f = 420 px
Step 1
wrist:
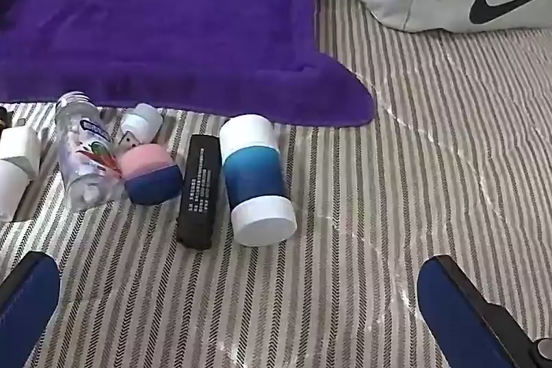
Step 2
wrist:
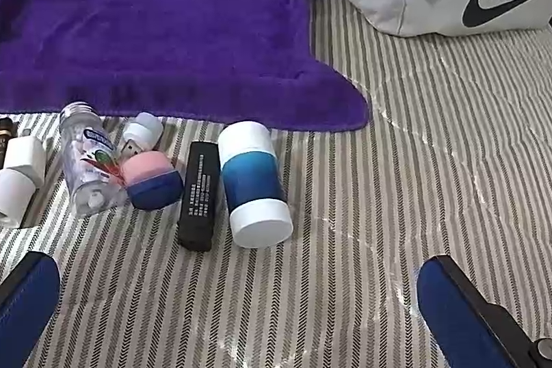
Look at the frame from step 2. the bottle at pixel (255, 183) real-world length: 8.0 cm
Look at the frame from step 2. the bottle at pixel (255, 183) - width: 3.4 cm
